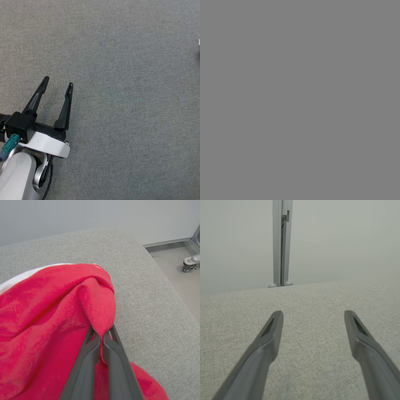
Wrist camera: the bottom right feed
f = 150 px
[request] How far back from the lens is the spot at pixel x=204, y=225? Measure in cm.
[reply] 43.0 centimetres.
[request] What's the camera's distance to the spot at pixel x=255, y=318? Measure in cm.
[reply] 21.8 centimetres.
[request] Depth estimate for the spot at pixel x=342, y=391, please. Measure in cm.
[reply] 13.5 centimetres.
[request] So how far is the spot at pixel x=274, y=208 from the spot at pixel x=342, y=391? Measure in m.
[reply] 0.512 metres.
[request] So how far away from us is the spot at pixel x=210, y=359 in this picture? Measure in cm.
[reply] 15.9 centimetres.
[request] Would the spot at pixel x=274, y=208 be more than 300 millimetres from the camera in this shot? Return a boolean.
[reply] True
